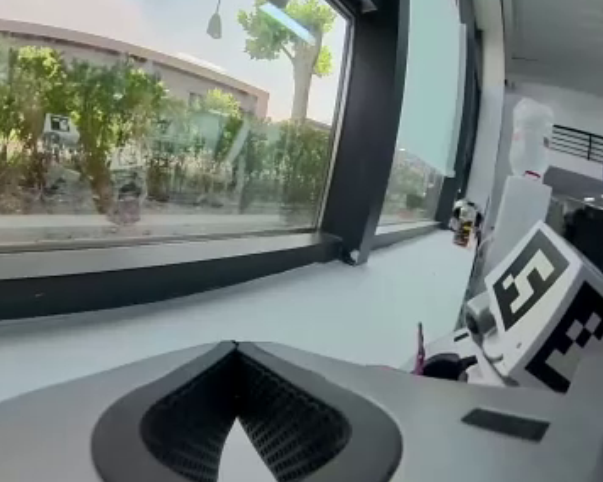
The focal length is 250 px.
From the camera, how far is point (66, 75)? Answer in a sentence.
The estimated depth of point (66, 75) from the camera is 18.0 centimetres.

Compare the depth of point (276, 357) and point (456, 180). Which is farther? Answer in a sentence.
Between point (276, 357) and point (456, 180), the one lying at greater depth is point (456, 180).

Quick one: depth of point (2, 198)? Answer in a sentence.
Measured from the camera, point (2, 198) is 16.6 centimetres away.

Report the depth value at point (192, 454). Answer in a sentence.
The estimated depth of point (192, 454) from the camera is 7.0 centimetres.

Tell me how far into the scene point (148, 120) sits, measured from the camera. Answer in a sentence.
Point (148, 120) has a depth from the camera of 28.3 centimetres.

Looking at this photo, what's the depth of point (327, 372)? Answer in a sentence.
The depth of point (327, 372) is 8.6 centimetres.

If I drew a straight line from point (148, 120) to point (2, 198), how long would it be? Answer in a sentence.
The direct distance between point (148, 120) and point (2, 198) works out to 21.8 centimetres.

